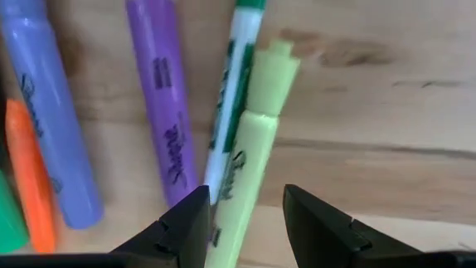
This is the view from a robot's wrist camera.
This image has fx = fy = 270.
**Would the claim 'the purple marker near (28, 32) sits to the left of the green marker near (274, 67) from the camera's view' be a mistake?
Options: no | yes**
no

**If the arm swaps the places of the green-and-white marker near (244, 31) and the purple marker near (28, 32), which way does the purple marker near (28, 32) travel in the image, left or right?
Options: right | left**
right

